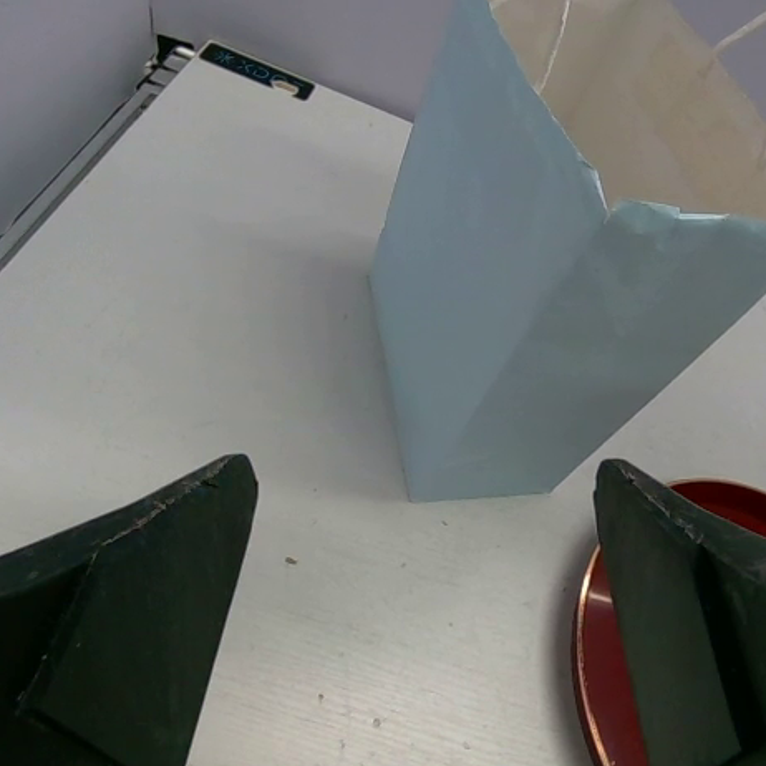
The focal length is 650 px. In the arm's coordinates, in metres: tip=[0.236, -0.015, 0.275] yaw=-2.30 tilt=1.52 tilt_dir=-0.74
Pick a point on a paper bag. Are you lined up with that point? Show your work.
Paper bag: pixel (584, 227)
Where the gripper would land if lowered vertically: (269, 702)
Gap right in the picture ~ 0.067 m
Gap up in the picture ~ 0.131 m
Picture right, in the arm's axes = (cos(yaw), sin(yaw)) = (cos(-2.30), sin(-2.30)) = (-0.666, -0.746)
Picture up, in the arm's axes = (-sin(yaw), cos(yaw)) = (0.746, -0.666)
Move = gap right * picture right + gap up * picture up = 0.067 * (-0.666, -0.746) + 0.131 * (0.746, -0.666) = (0.053, -0.137) m
New position = tip + move = (0.236, -0.015) + (0.053, -0.137) = (0.289, -0.152) m
Distance to move = sqrt(0.053**2 + (-0.137)**2) = 0.147 m
Lined up (within 0.02 m)? 0.147 >= 0.02, so no
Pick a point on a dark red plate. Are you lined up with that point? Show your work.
Dark red plate: pixel (610, 728)
Where the gripper would land if lowered vertically: (269, 702)
Gap right in the picture ~ 0.206 m
Gap up in the picture ~ -0.001 m
Picture right, in the arm's axes = (cos(yaw), sin(yaw)) = (cos(-2.30), sin(-2.30)) = (-0.666, -0.746)
Picture up, in the arm's axes = (-sin(yaw), cos(yaw)) = (0.746, -0.666)
Move = gap right * picture right + gap up * picture up = 0.206 * (-0.666, -0.746) + (-0.001) * (0.746, -0.666) = (-0.138, -0.153) m
New position = tip + move = (0.236, -0.015) + (-0.138, -0.153) = (0.098, -0.168) m
Distance to move = sqrt((-0.138)**2 + (-0.153)**2) = 0.206 m
Lined up (within 0.02 m)? 0.206 >= 0.02, so no
